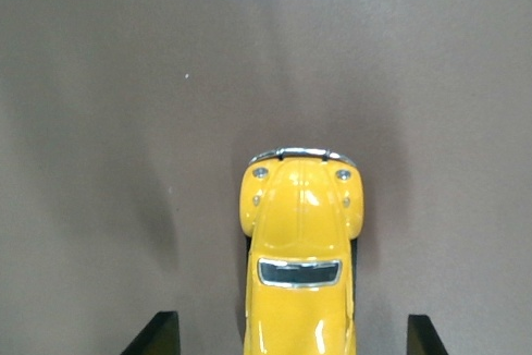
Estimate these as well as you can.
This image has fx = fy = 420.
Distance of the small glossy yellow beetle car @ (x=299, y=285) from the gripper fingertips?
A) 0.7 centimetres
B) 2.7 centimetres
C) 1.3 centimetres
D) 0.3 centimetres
B)
